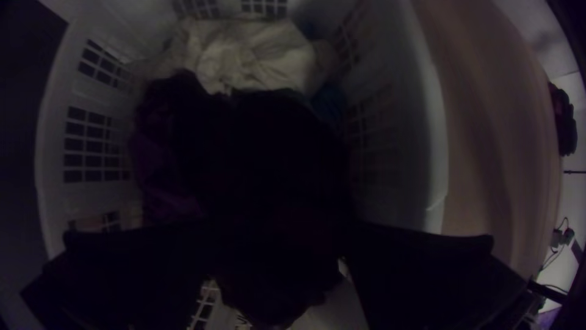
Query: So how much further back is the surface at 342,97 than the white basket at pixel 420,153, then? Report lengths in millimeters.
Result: 128
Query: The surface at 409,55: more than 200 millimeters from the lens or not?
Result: No.
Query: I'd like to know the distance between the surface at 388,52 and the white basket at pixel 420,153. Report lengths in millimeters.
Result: 97
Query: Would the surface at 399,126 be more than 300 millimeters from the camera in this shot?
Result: No.
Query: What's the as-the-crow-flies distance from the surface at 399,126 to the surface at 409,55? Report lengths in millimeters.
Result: 64
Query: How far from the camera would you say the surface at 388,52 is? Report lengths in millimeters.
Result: 154
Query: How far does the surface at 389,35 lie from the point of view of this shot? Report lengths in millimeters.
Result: 145
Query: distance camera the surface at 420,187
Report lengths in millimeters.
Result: 137
